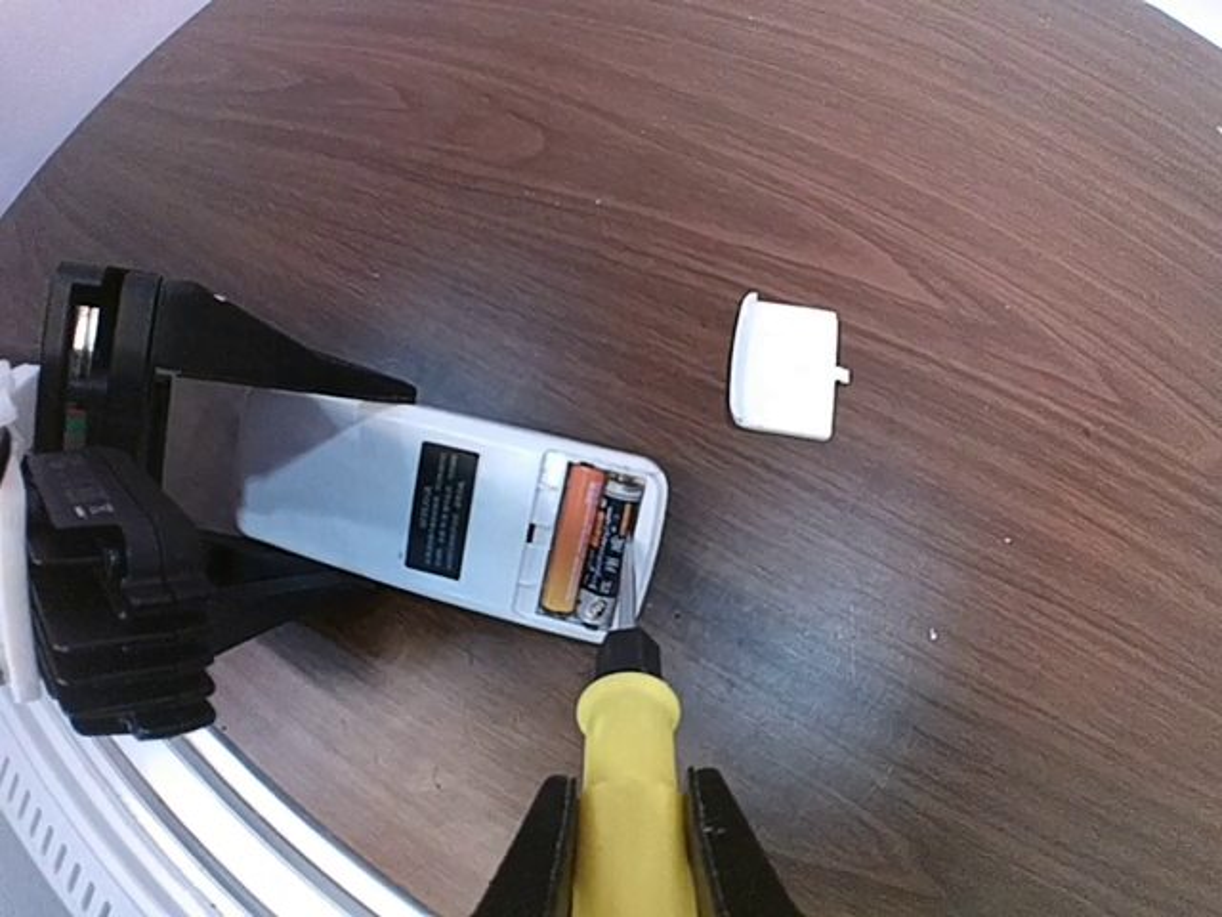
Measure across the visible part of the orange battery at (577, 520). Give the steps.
True size: about 4.3 cm
Endpoints: (556, 615), (589, 467)
Apparent size = sqrt((589 - 556)^2 + (615 - 467)^2) = 152 px
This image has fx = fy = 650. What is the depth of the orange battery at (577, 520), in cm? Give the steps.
Depth = focal length * true size / apparent size = 650 * 4.3 / 152 = 18.4 cm
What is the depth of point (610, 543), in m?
0.177
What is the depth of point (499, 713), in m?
0.183
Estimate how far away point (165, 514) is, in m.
0.073
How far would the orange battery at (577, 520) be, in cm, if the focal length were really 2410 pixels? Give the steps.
Depth = focal length * true size / apparent size = 2410 * 4.3 / 152 = 68.2 cm
